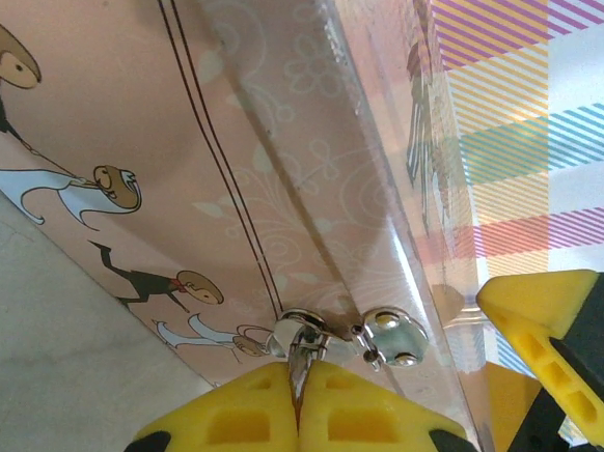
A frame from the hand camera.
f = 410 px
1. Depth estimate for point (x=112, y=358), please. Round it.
11 centimetres
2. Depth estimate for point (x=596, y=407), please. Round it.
13 centimetres
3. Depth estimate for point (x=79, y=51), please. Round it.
6 centimetres
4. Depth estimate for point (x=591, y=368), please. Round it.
13 centimetres
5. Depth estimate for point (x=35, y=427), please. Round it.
9 centimetres
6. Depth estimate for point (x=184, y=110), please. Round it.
7 centimetres
